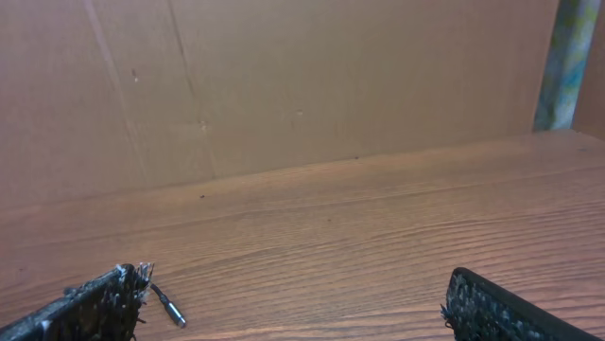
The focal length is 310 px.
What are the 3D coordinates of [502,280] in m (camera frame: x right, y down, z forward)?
(0.206, 0.114, 0.309)

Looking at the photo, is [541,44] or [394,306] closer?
[394,306]

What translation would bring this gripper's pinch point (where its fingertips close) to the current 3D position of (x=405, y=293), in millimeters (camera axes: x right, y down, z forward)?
(108, 93, 219)

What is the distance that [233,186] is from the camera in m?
0.599

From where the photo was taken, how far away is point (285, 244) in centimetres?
41.1

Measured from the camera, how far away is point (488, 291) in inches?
2.95

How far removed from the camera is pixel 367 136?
0.621 m

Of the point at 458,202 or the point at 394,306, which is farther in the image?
the point at 458,202

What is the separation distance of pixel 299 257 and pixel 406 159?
12.60 inches

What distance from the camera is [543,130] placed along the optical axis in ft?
2.045

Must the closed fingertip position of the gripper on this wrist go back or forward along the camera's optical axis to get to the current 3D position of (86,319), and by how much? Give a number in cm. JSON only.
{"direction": "back", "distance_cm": 2.3}

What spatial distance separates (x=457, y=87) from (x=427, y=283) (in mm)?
419

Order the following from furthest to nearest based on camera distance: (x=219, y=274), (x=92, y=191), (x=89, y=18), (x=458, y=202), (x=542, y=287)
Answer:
1. (x=92, y=191)
2. (x=89, y=18)
3. (x=458, y=202)
4. (x=219, y=274)
5. (x=542, y=287)

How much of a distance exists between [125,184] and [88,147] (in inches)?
3.94

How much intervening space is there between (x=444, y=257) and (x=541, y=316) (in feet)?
1.042

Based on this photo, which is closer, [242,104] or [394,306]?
[394,306]

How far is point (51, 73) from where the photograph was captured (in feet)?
1.822

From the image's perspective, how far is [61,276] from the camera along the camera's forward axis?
1.380ft

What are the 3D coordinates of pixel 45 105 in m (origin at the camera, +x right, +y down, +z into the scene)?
(-0.483, -0.120, 0.577)

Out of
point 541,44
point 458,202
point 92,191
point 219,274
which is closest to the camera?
point 219,274

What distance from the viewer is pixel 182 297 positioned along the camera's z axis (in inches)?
13.82

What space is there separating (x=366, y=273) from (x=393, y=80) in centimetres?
38.2

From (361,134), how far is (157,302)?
17.81 inches

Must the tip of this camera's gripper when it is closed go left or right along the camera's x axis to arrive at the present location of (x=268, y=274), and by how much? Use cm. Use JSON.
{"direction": "left", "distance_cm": 3.7}

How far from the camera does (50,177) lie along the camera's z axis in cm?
63.5

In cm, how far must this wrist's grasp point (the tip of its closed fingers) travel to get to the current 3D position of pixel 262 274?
29.3

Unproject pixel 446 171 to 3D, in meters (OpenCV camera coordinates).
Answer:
(0.253, 0.005, 0.527)
